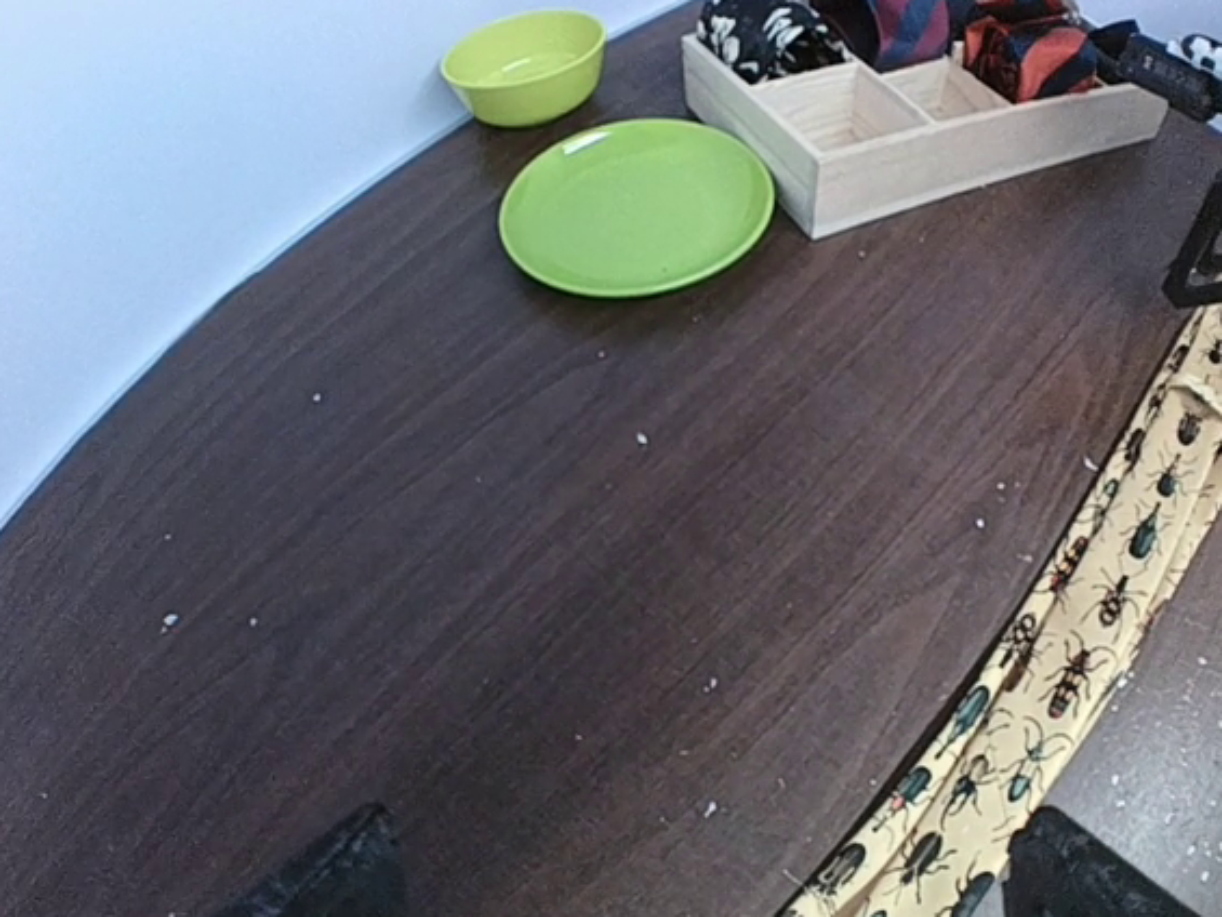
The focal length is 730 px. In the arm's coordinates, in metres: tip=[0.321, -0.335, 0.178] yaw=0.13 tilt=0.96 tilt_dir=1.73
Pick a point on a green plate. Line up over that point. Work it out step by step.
Green plate: pixel (634, 210)
Where the gripper would land: (729, 870)
Error right in the picture ≈ -0.048 m
Error up in the picture ≈ 0.327 m
Picture right, in the arm's axes = (cos(yaw), sin(yaw)) = (cos(0.13), sin(0.13)) = (0.992, 0.130)
Picture up, in the arm's axes = (-sin(yaw), cos(yaw)) = (-0.130, 0.992)
Move = error right × picture right + error up × picture up = -0.048 × (0.992, 0.130) + 0.327 × (-0.130, 0.992) = (-0.090, 0.318) m
Target = tip + move = (0.321, -0.335) + (-0.090, 0.318) = (0.231, -0.017) m
Distance to move = √((-0.090)² + 0.318²) = 0.330 m
Already lined up (within 0.02 m)? 0.330 ≥ 0.02, so no
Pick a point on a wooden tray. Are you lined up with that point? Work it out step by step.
Wooden tray: pixel (924, 135)
Where the gripper would land: (729, 870)
Error right in the picture ≈ 0.110 m
Error up in the picture ≈ 0.333 m
Picture right, in the arm's axes = (cos(yaw), sin(yaw)) = (cos(0.13), sin(0.13)) = (0.992, 0.130)
Picture up, in the arm's axes = (-sin(yaw), cos(yaw)) = (-0.130, 0.992)
Move = error right × picture right + error up × picture up = 0.110 × (0.992, 0.130) + 0.333 × (-0.130, 0.992) = (0.066, 0.345) m
Target = tip + move = (0.321, -0.335) + (0.066, 0.345) = (0.387, 0.010) m
Distance to move = √(0.066² + 0.345²) = 0.351 m
Lined up (within 0.02 m)? 0.351 ≥ 0.02, so no
